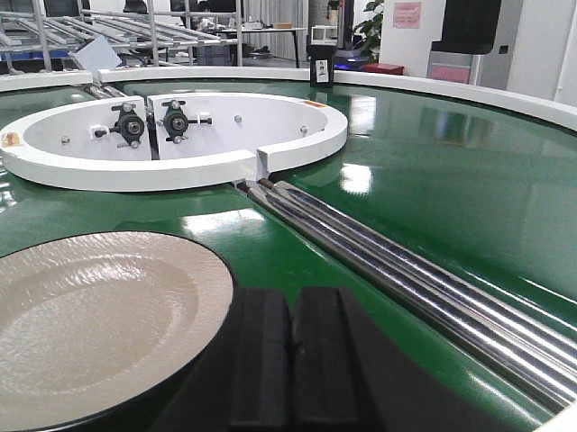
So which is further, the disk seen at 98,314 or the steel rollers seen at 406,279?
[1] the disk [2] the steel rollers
2
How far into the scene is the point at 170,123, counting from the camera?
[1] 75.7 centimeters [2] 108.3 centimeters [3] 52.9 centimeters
2
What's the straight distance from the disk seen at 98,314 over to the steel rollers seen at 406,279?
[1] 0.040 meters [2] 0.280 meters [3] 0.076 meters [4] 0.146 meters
2
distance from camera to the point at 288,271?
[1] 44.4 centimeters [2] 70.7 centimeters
1
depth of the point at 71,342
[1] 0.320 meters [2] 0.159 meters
1
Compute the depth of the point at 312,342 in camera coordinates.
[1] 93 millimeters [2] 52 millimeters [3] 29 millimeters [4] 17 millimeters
1
